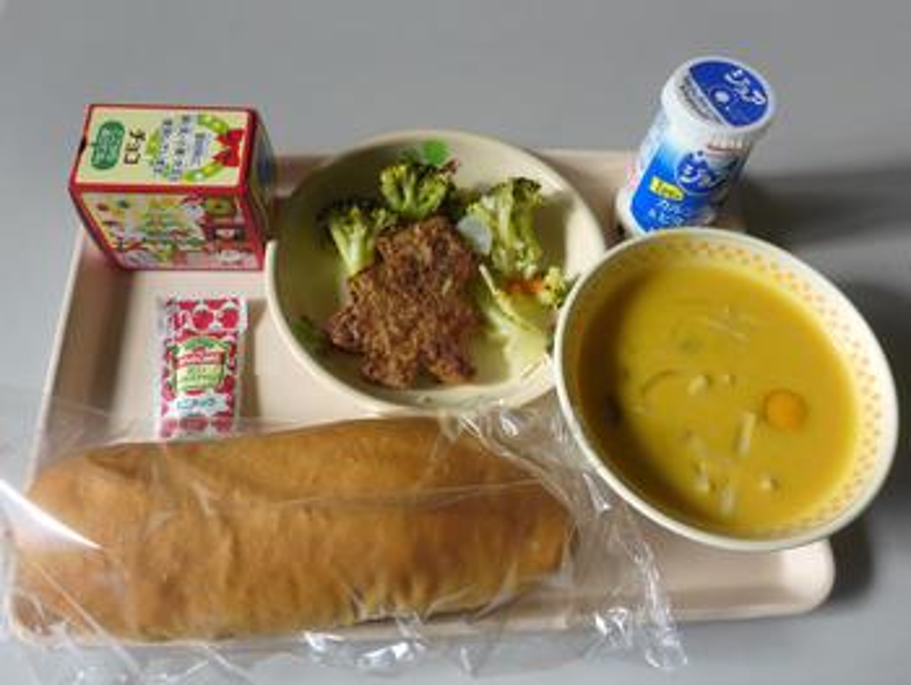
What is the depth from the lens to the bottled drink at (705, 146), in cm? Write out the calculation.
Edges: (732, 59), (632, 235)
Real size parallel to the image plane ≈ 10.1 cm
Size in the image = √((732 - 632)² + (235 - 59)²) = 202 px
Focal length ≈ 740 px
Distance = focal length · real size / size in the image = 740 · 10.1 / 202 = 37.0 cm
